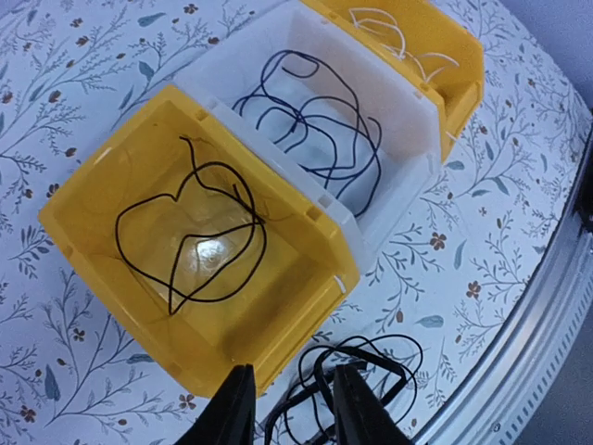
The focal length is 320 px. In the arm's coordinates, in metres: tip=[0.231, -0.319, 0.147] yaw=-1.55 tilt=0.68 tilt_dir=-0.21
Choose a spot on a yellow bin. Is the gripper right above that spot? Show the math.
Yellow bin: pixel (260, 326)
Spot straight below the gripper: (264, 331)
Error right in the picture ≈ -0.001 m
Error up in the picture ≈ 0.001 m
Picture right, in the arm's axes = (cos(yaw), sin(yaw)) = (cos(-1.55), sin(-1.55)) = (0.021, -1.000)
Picture up, in the arm's axes = (-sin(yaw), cos(yaw)) = (1.000, 0.021)
Move = error right × picture right + error up × picture up = -0.001 × (0.021, -1.000) + 0.001 × (1.000, 0.021) = (0.001, 0.001) m
Target = tip + move = (0.231, -0.319) + (0.001, 0.001) = (0.232, -0.318) m
Length of the move = √(0.001² + 0.001²) = 0.001 m
Lined up (within 0.02 m)? 0.001 < 0.02, so yes
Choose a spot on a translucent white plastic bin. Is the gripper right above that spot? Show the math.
Translucent white plastic bin: pixel (227, 71)
Spot straight below the gripper: (264, 331)
Error right in the picture ≈ -0.032 m
Error up in the picture ≈ 0.177 m
Picture right, in the arm's axes = (cos(yaw), sin(yaw)) = (cos(-1.55), sin(-1.55)) = (0.021, -1.000)
Picture up, in the arm's axes = (-sin(yaw), cos(yaw)) = (1.000, 0.021)
Move = error right × picture right + error up × picture up = -0.032 × (0.021, -1.000) + 0.177 × (1.000, 0.021) = (0.176, 0.036) m
Target = tip + move = (0.231, -0.319) + (0.176, 0.036) = (0.407, -0.283) m
Length of the move = √(0.176² + 0.036²) = 0.180 m
Lined up (within 0.02 m)? 0.180 ≥ 0.02, so no
